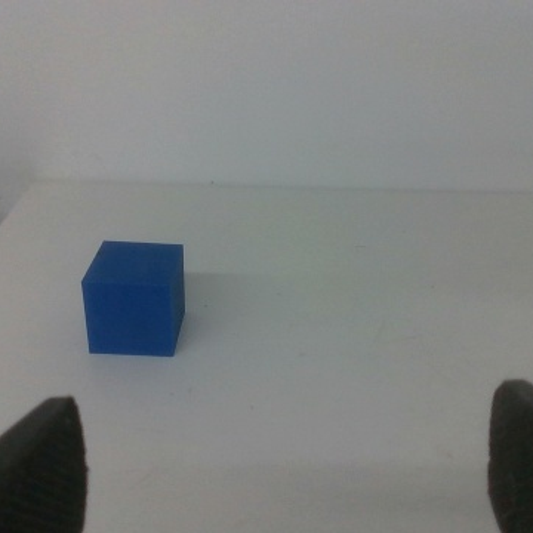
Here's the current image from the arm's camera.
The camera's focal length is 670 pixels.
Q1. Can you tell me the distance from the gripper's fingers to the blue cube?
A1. 280 mm.

